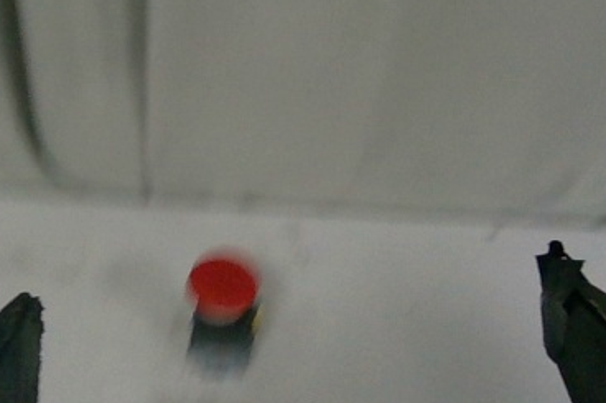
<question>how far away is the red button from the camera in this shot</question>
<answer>33.5 centimetres.</answer>
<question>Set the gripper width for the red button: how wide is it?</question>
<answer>3.5 centimetres.</answer>
